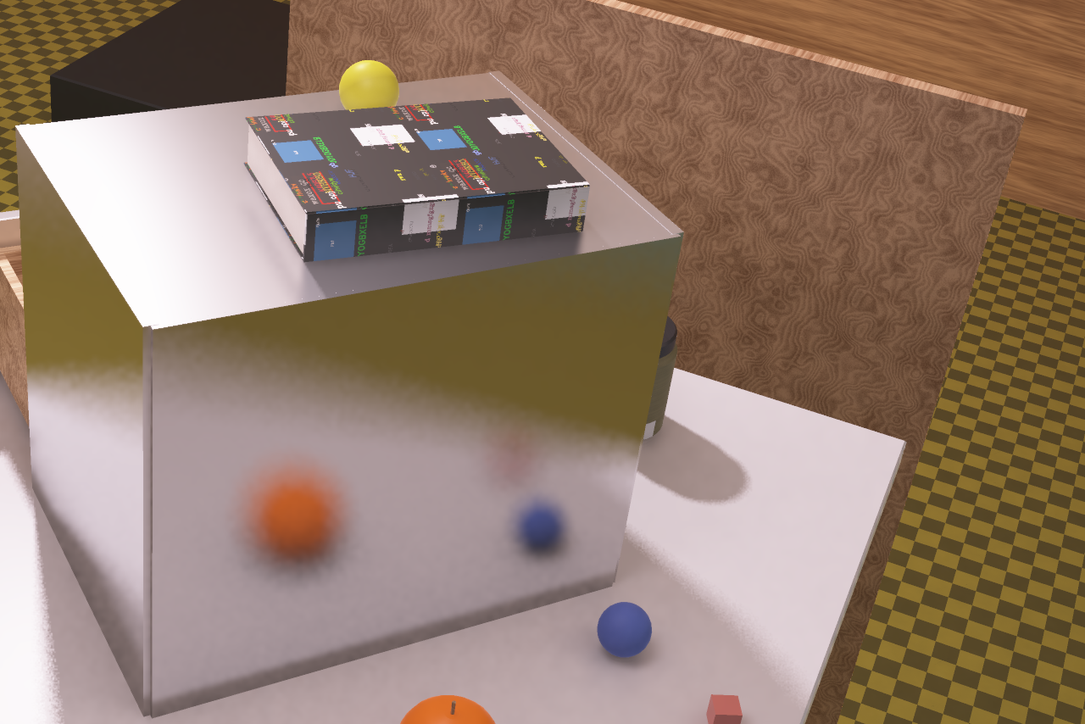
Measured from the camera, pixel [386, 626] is 120.5 centimeters away.
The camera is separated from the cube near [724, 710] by 118.5 centimeters.
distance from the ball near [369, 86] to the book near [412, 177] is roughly 13.8 centimeters
